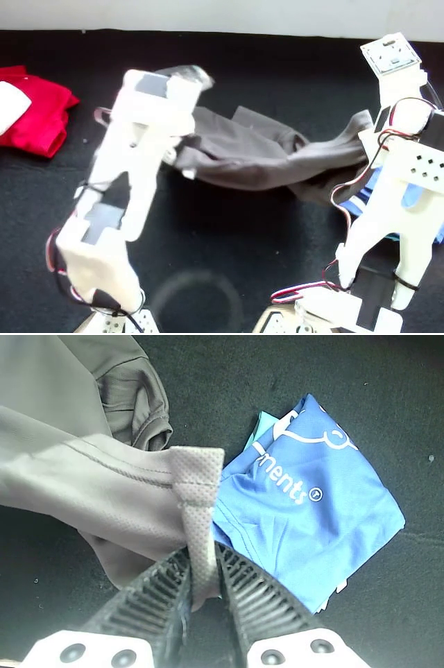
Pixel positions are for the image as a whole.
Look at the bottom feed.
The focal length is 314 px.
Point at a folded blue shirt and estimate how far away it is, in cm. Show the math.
Pixel: (311, 508)
Endpoints: (245, 449), (362, 565)
Apparent size = √((362 - 245)² + (565 - 449)²) = 165 px
True size ≈ 16.1 cm
Depth = focal length · true size / apparent size = 314 · 16.1 / 165 = 30.6 cm
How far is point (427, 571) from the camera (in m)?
0.398
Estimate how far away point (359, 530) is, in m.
0.304
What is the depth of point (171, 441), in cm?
29.7
